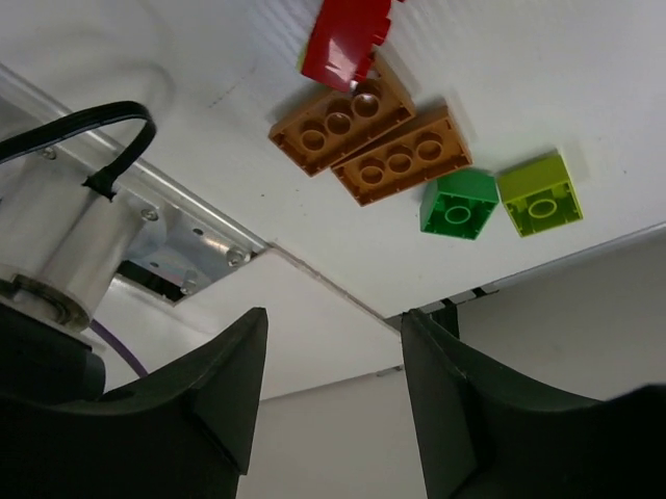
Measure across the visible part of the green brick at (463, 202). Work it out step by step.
Actual size ≈ 3.7 cm
Opposite edges: (422, 196), (494, 207)
Size in the image = √((494 - 422)² + (207 - 196)²) = 73 px
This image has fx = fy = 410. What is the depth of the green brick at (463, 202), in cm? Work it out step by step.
Depth = focal length × actual size / size in the image = 410 × 3.7 / 73 = 20.8 cm
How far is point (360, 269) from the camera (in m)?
0.30
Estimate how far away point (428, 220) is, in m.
0.22
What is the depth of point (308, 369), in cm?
42.3
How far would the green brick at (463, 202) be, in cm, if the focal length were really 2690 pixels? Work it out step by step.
Depth = focal length × actual size / size in the image = 2690 × 3.7 / 73 = 136.3 cm
